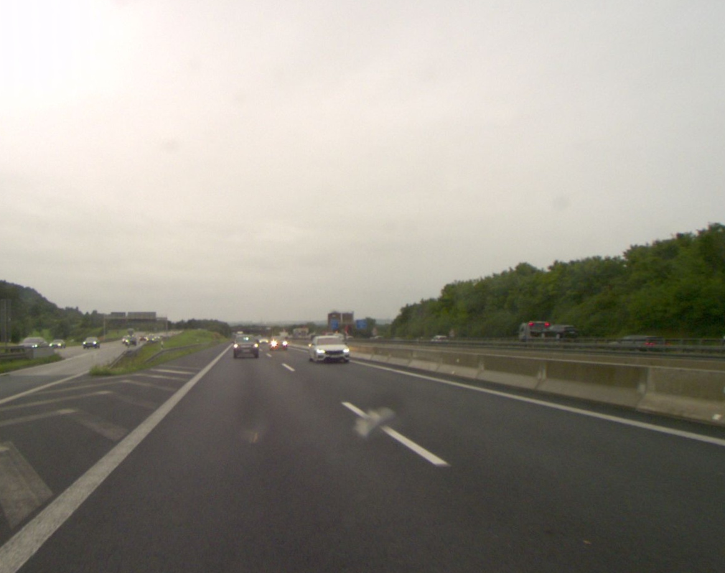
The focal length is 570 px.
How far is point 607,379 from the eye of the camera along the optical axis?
12.6 m

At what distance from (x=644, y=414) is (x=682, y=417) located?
31.9 inches

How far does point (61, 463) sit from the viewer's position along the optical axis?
669 cm

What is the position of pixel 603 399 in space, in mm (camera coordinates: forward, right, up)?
(12447, 4494, -2295)

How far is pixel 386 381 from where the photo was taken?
747 inches

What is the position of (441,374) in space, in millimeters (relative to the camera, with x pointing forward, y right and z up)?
(21102, 2447, -3190)

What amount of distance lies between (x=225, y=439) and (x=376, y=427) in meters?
2.78

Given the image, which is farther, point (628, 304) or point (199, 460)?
point (628, 304)

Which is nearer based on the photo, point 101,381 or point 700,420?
point 700,420

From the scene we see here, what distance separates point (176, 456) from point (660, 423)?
8.27 m

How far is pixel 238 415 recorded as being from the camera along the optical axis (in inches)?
439

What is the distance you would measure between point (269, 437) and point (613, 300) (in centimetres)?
7714

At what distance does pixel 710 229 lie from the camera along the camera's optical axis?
2660 inches

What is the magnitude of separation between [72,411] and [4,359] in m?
18.3

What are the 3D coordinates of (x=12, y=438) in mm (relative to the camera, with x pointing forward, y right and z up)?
(8316, -5938, -2540)

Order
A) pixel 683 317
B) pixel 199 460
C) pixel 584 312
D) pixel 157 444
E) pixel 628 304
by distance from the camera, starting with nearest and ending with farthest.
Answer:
pixel 199 460
pixel 157 444
pixel 683 317
pixel 628 304
pixel 584 312

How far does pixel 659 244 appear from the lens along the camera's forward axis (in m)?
82.0

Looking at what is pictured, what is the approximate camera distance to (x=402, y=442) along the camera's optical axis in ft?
28.4

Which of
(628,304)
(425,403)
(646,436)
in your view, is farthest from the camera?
(628,304)

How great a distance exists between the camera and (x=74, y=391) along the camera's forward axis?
15.9 meters

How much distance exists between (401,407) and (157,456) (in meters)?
6.37

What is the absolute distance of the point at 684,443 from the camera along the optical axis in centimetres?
907

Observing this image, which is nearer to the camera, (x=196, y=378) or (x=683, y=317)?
(x=196, y=378)
